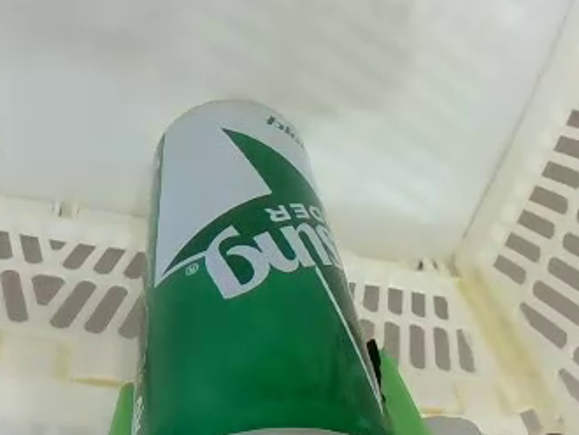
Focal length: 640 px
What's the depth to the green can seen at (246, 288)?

Somewhere near 13.3 centimeters.

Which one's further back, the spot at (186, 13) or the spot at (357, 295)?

The more distant is the spot at (357, 295).

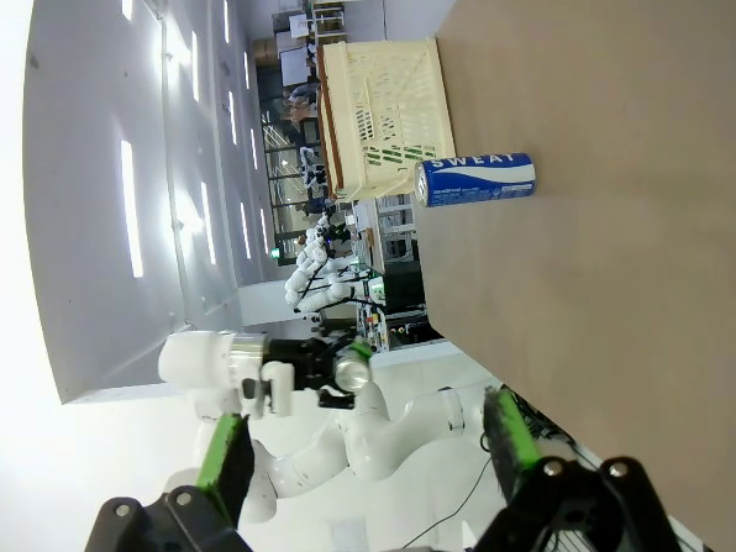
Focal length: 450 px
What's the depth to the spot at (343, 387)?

Somewhere near 65.5 centimeters.

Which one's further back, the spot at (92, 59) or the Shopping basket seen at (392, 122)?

The more distant is the spot at (92, 59).

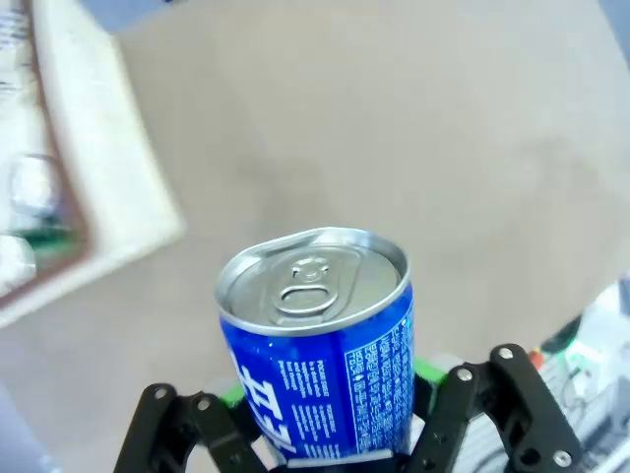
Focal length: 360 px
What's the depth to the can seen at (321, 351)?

Somewhere near 8.0 centimeters.

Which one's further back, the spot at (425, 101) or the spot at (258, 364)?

The more distant is the spot at (425, 101).

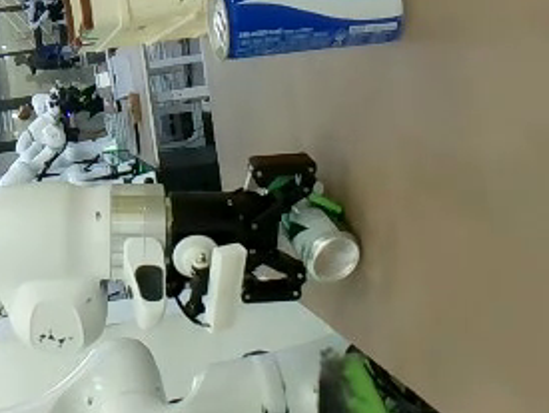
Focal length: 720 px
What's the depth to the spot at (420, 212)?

Somewhere near 52.5 centimeters.

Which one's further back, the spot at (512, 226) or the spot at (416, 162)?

The more distant is the spot at (416, 162).

